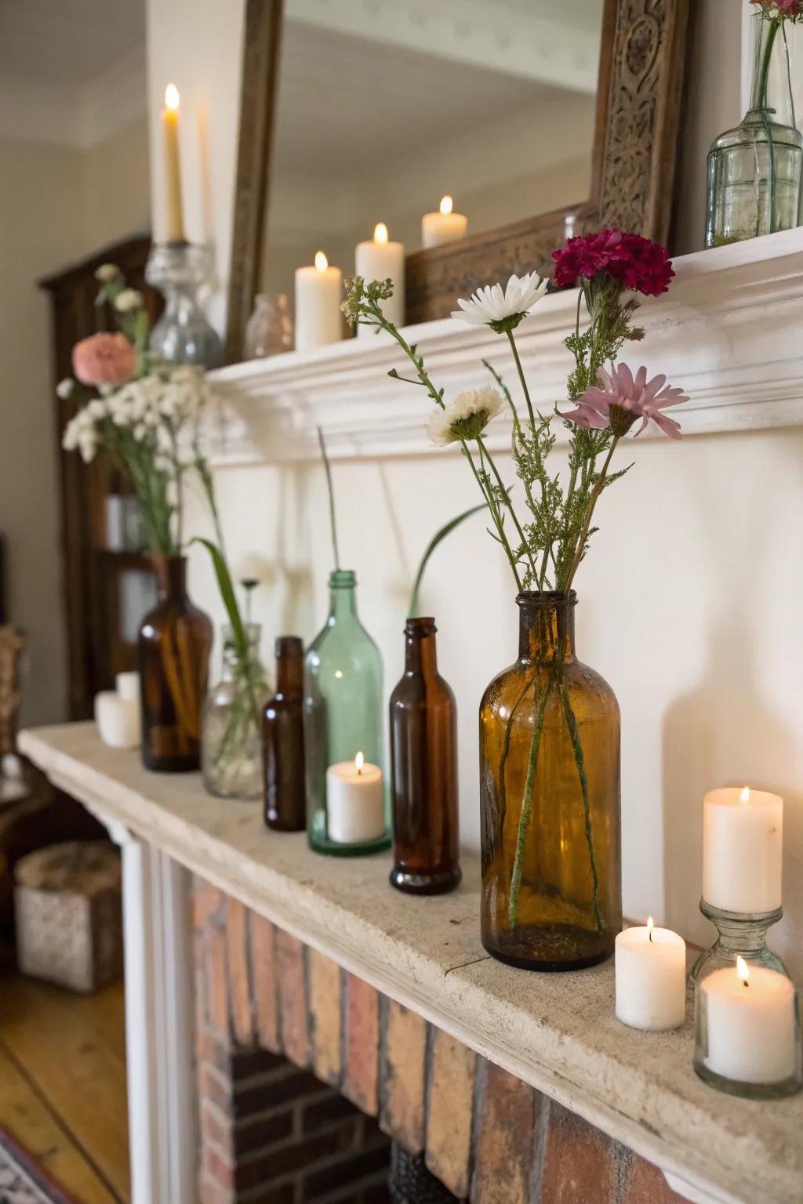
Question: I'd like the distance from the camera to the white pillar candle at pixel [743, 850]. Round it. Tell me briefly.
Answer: Depth: 1.1 meters.

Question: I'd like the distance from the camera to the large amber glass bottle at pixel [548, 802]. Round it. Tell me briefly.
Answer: Depth: 1.1 meters.

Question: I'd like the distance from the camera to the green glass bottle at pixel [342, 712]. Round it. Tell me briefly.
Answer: Depth: 1.4 meters.

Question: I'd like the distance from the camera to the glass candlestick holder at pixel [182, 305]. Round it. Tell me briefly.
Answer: Depth: 1.7 meters.

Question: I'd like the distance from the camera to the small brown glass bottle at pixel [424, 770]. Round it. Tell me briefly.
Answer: Depth: 1.3 meters.

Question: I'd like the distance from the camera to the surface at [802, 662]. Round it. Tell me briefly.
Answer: Depth: 1.1 meters.

